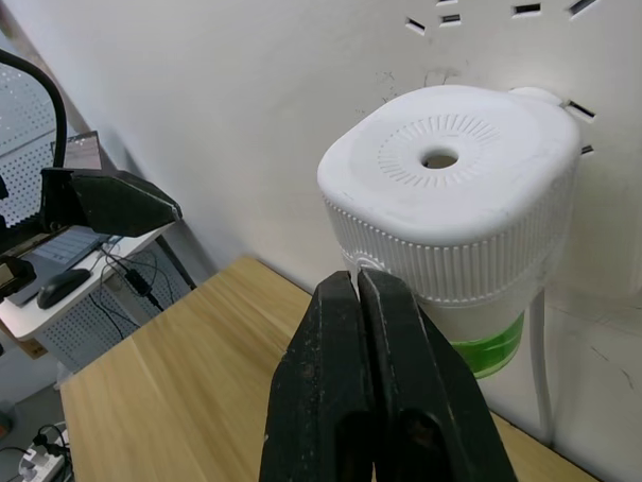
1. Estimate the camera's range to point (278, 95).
11.0 in.
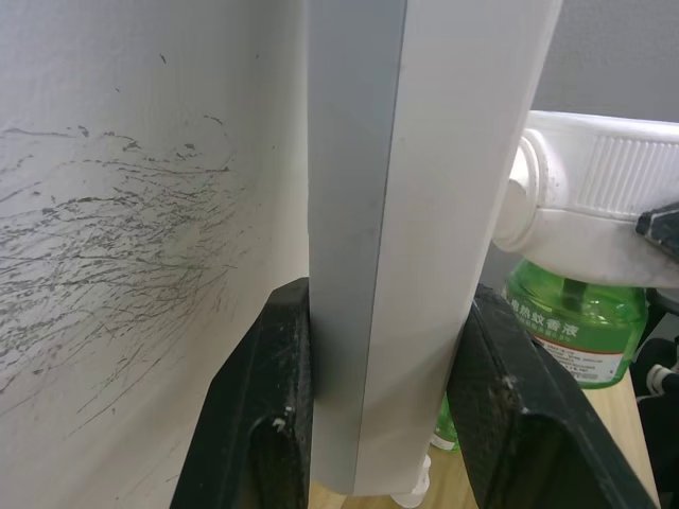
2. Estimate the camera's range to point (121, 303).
3.8 in.
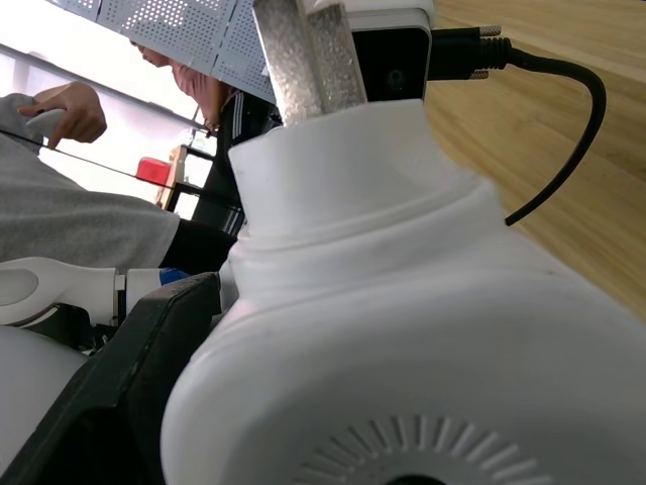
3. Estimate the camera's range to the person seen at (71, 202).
28.2 in.
